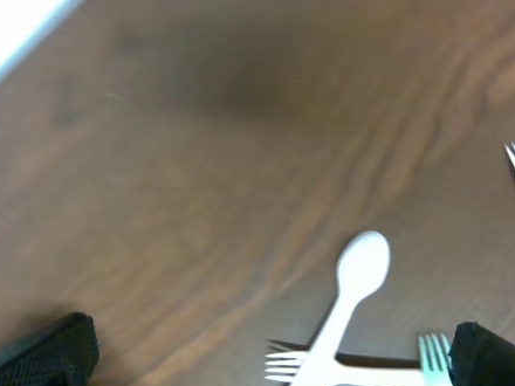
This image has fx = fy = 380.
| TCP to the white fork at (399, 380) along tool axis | 0.133 meters |
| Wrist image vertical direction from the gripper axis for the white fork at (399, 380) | down |
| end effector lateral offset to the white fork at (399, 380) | 0.096 meters to the right |
